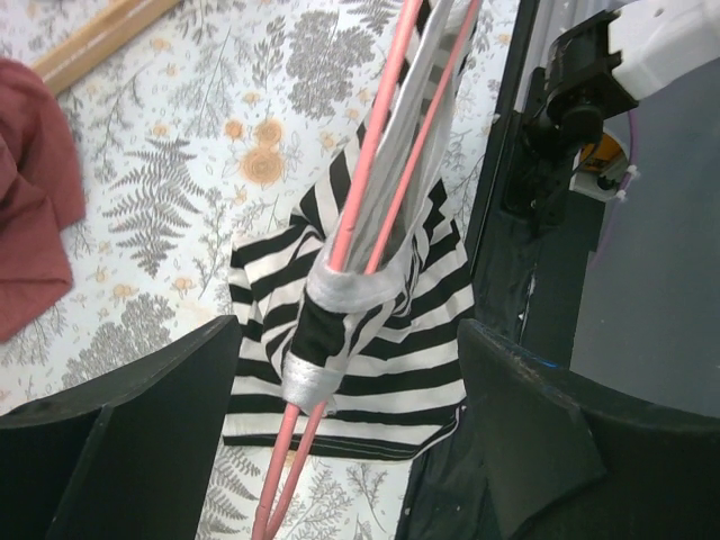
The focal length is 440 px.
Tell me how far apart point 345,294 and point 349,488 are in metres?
0.299

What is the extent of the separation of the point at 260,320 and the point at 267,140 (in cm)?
21.0

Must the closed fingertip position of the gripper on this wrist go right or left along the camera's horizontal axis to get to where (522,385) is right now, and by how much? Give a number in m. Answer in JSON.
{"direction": "right", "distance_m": 0.038}

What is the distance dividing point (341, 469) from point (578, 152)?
1.415 feet

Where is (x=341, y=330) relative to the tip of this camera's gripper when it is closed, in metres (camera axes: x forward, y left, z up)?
(0.034, 0.003, -0.005)

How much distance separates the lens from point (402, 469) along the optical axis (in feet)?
1.354

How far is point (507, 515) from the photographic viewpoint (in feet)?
0.338

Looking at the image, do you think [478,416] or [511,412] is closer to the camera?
[511,412]

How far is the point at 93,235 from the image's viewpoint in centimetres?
45.0

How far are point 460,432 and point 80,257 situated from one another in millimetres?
418

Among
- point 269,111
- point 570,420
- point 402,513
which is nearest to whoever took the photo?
point 570,420

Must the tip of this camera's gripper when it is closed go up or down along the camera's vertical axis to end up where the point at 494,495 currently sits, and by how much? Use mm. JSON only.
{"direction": "down", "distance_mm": 39}

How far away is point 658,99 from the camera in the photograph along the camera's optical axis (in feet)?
1.789

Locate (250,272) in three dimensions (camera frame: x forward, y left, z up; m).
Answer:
(0.396, 0.090, 0.001)

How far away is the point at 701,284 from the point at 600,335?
5.54 inches

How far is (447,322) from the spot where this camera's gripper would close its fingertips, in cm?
30.0

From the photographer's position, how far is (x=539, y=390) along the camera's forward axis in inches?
3.35

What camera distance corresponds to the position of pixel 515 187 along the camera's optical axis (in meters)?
0.493

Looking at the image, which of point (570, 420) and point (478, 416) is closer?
point (570, 420)

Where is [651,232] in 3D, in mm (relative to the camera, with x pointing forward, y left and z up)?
(497, -343, 48)

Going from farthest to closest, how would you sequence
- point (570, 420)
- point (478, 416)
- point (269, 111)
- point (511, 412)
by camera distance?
point (269, 111) > point (478, 416) > point (511, 412) > point (570, 420)

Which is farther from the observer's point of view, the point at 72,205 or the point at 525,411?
the point at 72,205

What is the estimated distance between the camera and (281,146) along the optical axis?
491 mm

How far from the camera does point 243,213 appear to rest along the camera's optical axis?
0.468m

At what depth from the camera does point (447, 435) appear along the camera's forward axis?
420 millimetres

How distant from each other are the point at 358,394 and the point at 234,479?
139 millimetres

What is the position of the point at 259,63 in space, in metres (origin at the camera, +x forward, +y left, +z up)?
(0.518, 0.108, 0.249)
